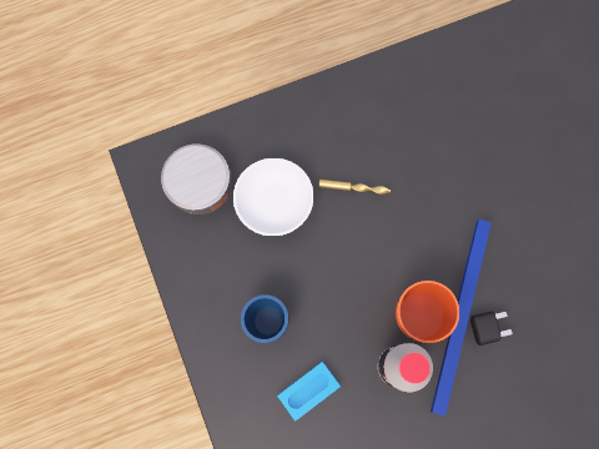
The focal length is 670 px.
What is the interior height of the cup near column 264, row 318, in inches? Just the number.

2.0

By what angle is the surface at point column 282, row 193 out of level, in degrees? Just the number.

0

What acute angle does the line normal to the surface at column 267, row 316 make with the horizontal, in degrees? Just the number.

89

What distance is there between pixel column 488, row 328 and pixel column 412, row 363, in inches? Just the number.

7.1

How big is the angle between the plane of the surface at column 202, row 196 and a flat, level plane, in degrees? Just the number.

1

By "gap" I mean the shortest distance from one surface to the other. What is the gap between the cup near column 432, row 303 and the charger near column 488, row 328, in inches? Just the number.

1.1

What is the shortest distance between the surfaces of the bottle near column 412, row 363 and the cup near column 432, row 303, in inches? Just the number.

0.3

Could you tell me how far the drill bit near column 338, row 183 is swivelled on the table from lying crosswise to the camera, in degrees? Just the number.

7

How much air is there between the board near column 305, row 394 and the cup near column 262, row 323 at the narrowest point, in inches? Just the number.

2.2

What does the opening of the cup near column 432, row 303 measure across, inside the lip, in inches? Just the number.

2.6

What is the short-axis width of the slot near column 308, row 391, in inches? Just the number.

0.7

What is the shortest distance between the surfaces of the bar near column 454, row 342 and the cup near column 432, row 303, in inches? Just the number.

0.3

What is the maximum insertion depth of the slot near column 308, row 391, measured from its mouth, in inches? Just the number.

0.3

